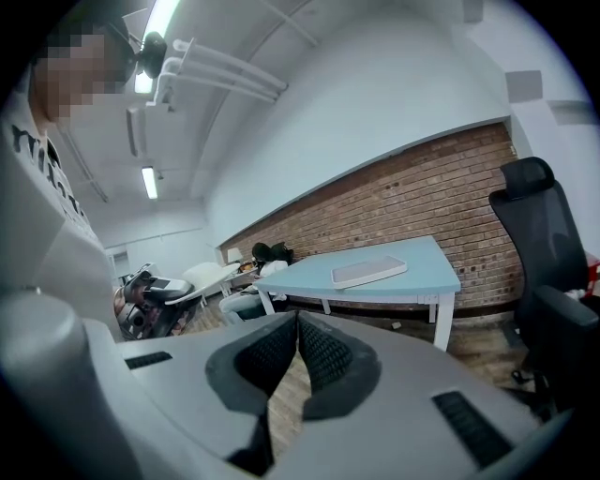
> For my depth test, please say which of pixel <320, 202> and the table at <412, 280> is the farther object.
pixel <320, 202>
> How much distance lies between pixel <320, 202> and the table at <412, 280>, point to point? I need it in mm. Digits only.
1200
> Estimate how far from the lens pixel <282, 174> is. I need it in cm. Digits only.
154.5
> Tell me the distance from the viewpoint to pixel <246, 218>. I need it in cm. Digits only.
232.6
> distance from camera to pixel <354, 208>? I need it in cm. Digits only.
122.4
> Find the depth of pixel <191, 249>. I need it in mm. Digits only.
3704
